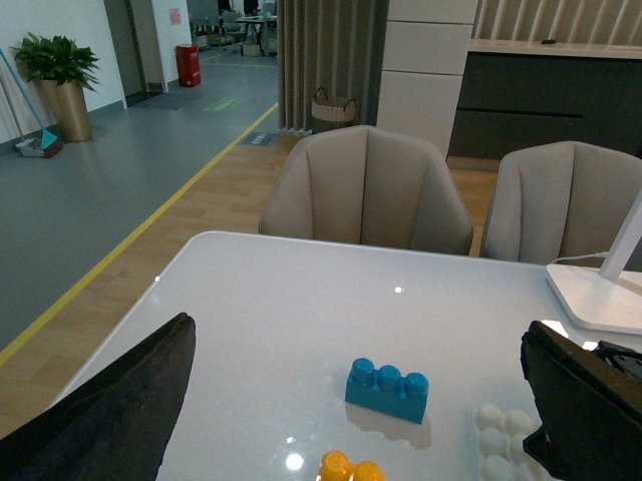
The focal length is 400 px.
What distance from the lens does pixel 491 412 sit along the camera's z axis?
0.462 m

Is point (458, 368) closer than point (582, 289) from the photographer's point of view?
Yes

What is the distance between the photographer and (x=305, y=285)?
710 mm

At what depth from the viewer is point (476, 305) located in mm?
675

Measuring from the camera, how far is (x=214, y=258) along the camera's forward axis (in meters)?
0.771

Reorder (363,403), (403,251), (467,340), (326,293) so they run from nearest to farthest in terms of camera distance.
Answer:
(363,403)
(467,340)
(326,293)
(403,251)

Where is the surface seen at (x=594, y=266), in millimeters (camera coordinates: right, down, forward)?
(565, 41, 817)

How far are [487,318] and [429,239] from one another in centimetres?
27.5

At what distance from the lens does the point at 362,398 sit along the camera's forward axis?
475 mm

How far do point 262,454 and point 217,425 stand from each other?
0.218 feet

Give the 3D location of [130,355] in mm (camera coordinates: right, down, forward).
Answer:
(-38, 22, 81)

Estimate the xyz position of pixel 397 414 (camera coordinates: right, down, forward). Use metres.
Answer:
(0.091, 0.197, 0.467)

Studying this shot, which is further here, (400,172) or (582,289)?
(400,172)

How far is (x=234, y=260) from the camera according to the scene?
0.771m

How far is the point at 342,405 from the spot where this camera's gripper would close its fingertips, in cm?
42.5

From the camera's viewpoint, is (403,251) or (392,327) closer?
(392,327)

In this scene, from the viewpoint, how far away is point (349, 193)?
90.5 centimetres

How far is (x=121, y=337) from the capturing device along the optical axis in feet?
1.906

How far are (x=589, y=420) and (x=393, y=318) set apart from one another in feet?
1.867

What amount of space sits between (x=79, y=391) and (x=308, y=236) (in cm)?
88.7

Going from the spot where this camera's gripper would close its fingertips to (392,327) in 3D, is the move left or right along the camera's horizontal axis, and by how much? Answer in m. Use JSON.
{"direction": "right", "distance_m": 0.104}

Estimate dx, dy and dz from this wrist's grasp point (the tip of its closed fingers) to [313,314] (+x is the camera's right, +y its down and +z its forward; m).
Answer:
(-0.019, 0.087, 0.540)

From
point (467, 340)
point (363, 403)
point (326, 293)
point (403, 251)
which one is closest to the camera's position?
point (363, 403)

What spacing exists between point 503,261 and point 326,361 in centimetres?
45.3

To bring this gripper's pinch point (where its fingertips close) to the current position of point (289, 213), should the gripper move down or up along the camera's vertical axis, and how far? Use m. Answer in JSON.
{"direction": "up", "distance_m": 0.095}

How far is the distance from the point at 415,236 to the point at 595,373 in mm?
837

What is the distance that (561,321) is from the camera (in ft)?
2.129
